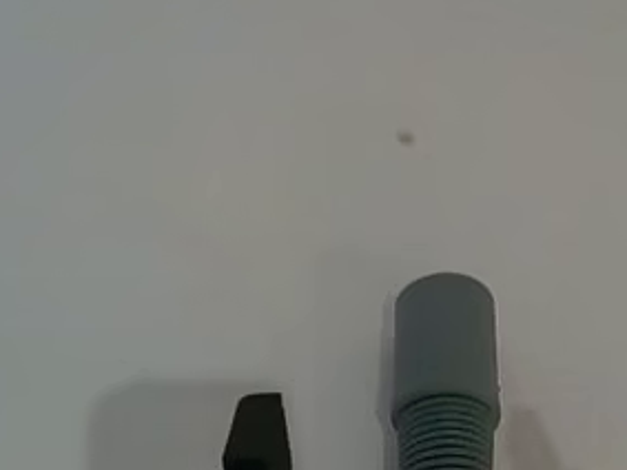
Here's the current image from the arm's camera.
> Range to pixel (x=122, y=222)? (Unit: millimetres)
Somewhere near 279 millimetres.
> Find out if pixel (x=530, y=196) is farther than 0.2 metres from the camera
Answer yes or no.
Yes.
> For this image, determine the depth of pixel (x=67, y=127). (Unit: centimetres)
It's roughly 31 centimetres from the lens.
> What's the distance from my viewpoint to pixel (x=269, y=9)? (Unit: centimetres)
Depth: 35 centimetres.
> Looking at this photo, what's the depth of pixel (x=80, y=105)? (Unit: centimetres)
Around 31 centimetres.
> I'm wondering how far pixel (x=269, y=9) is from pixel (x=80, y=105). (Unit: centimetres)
About 8 centimetres, straight-line.
